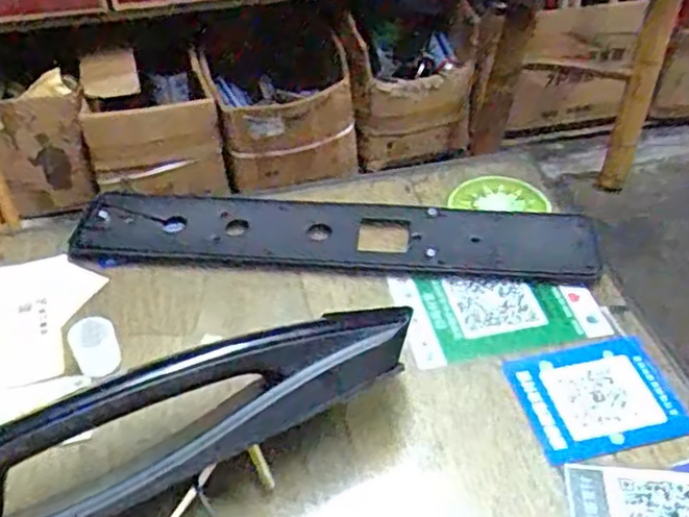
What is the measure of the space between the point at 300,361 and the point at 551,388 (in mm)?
191

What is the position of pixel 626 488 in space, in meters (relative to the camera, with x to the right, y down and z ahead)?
(0.171, 0.139, 0.444)

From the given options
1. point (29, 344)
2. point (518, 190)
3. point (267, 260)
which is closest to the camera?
point (29, 344)

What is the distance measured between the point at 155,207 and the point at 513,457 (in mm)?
350

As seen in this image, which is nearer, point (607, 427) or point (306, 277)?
point (607, 427)

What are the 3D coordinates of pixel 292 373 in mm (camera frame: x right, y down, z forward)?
(-29, 64, 409)

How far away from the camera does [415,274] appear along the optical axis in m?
0.576

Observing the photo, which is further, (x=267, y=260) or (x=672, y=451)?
(x=267, y=260)

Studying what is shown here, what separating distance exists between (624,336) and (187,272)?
1.093 feet

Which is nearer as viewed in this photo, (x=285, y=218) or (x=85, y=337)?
(x=85, y=337)

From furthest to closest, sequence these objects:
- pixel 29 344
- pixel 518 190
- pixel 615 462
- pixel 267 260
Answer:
pixel 518 190 > pixel 267 260 > pixel 29 344 > pixel 615 462

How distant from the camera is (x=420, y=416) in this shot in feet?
1.558

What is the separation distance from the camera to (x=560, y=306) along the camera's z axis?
559mm

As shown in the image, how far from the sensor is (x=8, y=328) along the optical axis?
527 mm

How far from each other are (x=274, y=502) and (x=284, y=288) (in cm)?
17.7

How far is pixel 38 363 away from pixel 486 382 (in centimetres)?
31.0

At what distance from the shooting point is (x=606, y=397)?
0.494 metres

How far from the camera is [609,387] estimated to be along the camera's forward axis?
50.1 cm

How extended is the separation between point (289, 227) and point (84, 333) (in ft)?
0.626

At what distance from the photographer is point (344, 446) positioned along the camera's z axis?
0.456m

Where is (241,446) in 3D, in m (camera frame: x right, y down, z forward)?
(-0.055, 0.100, 0.391)

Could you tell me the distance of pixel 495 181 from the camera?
0.678 metres

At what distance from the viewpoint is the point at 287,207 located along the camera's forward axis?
62.2 centimetres
